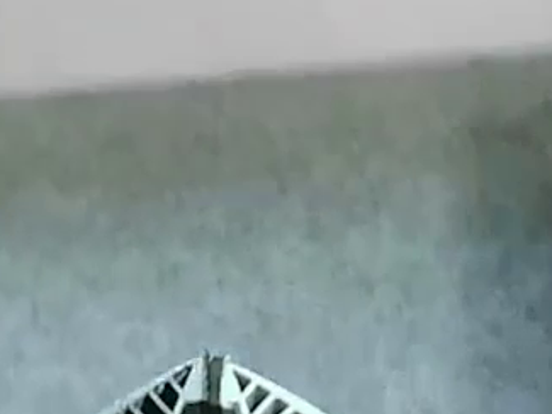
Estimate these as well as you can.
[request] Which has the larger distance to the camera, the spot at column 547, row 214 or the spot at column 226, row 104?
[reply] spot at column 226, row 104
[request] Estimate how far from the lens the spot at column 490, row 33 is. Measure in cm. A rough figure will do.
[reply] 46
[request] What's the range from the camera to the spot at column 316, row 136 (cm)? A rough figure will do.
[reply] 42
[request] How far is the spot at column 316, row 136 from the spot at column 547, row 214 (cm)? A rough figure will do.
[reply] 13
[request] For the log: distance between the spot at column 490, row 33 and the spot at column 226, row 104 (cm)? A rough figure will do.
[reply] 16
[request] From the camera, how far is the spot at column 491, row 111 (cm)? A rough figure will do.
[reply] 40
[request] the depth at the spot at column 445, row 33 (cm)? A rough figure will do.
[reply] 46
